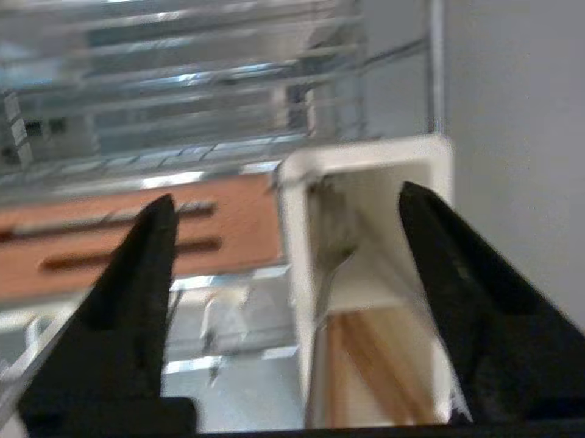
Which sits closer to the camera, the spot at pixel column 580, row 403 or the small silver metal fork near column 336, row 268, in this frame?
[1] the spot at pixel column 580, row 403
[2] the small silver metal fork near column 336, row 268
[1]
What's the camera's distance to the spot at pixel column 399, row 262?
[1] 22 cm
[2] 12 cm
[1]
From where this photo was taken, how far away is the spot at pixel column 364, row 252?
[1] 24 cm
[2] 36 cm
[1]
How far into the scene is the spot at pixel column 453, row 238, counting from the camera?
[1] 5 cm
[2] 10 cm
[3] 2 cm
[2]
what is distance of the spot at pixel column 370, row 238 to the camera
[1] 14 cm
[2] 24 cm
[2]
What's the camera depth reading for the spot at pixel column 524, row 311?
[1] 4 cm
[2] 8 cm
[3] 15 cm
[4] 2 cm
[2]
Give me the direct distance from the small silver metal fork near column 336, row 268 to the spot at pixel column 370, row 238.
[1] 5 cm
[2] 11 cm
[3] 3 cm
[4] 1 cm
[3]
